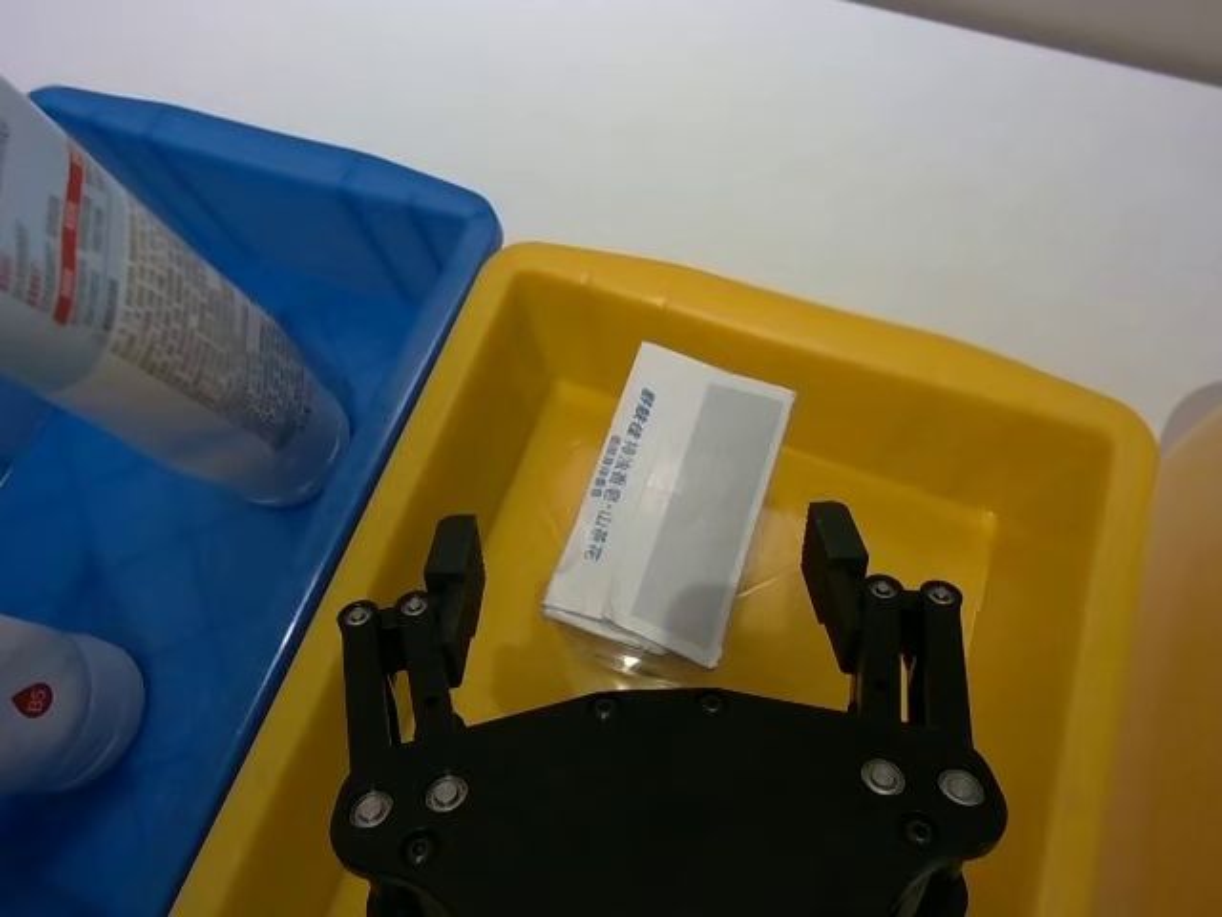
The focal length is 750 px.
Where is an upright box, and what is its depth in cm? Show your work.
Pixel: (669, 505)
Edges: (627, 642), (717, 366)
Size in the image = √((717 - 627)² + (642 - 366)²) = 290 px
Physical size ≈ 5.4 cm
Depth = focal length · physical size / size in the image = 750 · 5.4 / 290 = 14.0 cm
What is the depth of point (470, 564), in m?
0.17
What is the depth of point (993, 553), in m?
0.23
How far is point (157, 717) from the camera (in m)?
0.24
